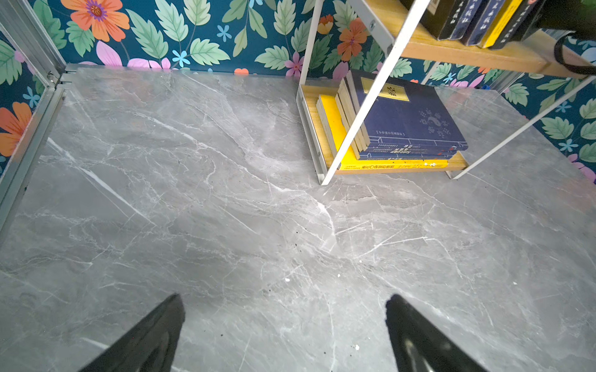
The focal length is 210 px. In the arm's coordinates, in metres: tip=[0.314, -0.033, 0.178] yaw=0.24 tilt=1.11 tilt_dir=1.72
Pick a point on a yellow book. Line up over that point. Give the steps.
Yellow book: pixel (330, 115)
Where the gripper would land: (260, 331)
Gap right in the image ≈ 0.090 m
Gap up in the image ≈ 0.285 m
Image right, in the arm's axes = (cos(yaw), sin(yaw)) = (cos(0.24), sin(0.24)) = (0.971, 0.238)
Image up, in the arm's axes = (-sin(yaw), cos(yaw)) = (-0.238, 0.971)
Move = gap right * image right + gap up * image up = 0.090 * (0.971, 0.238) + 0.285 * (-0.238, 0.971) = (0.020, 0.298) m
Goal = tip + move = (0.314, -0.033) + (0.020, 0.298) = (0.334, 0.265) m
Length of the move = sqrt(0.020^2 + 0.298^2) = 0.299 m
Lined up before moving (within 0.02 m)? 0.299 >= 0.02, so no
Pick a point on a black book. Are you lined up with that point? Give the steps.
Black book: pixel (441, 16)
Where the gripper would land: (260, 331)
Gap right in the image ≈ 0.125 m
Gap up in the image ≈ 0.203 m
Image right, in the arm's axes = (cos(yaw), sin(yaw)) = (cos(0.24), sin(0.24)) = (0.971, 0.238)
Image up, in the arm's axes = (-sin(yaw), cos(yaw)) = (-0.238, 0.971)
Move = gap right * image right + gap up * image up = 0.125 * (0.971, 0.238) + 0.203 * (-0.238, 0.971) = (0.073, 0.227) m
Goal = tip + move = (0.314, -0.033) + (0.073, 0.227) = (0.387, 0.194) m
Length of the move = sqrt(0.073^2 + 0.227^2) = 0.238 m
Lined up (within 0.02 m)? 0.238 >= 0.02, so no
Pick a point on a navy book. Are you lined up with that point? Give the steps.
Navy book: pixel (408, 119)
Where the gripper would land: (260, 331)
Gap right in the image ≈ 0.208 m
Gap up in the image ≈ 0.263 m
Image right, in the arm's axes = (cos(yaw), sin(yaw)) = (cos(0.24), sin(0.24)) = (0.971, 0.238)
Image up, in the arm's axes = (-sin(yaw), cos(yaw)) = (-0.238, 0.971)
Move = gap right * image right + gap up * image up = 0.208 * (0.971, 0.238) + 0.263 * (-0.238, 0.971) = (0.139, 0.305) m
Goal = tip + move = (0.314, -0.033) + (0.139, 0.305) = (0.453, 0.272) m
Length of the move = sqrt(0.139^2 + 0.305^2) = 0.335 m
Lined up (within 0.02 m)? 0.335 >= 0.02, so no
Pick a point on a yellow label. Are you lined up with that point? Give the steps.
Yellow label: pixel (394, 92)
Where the gripper would land: (260, 331)
Gap right in the image ≈ 0.195 m
Gap up in the image ≈ 0.316 m
Image right, in the arm's axes = (cos(yaw), sin(yaw)) = (cos(0.24), sin(0.24)) = (0.971, 0.238)
Image up, in the arm's axes = (-sin(yaw), cos(yaw)) = (-0.238, 0.971)
Move = gap right * image right + gap up * image up = 0.195 * (0.971, 0.238) + 0.316 * (-0.238, 0.971) = (0.114, 0.353) m
Goal = tip + move = (0.314, -0.033) + (0.114, 0.353) = (0.428, 0.320) m
Length of the move = sqrt(0.114^2 + 0.353^2) = 0.371 m
Lined up (within 0.02 m)? 0.371 >= 0.02, so no
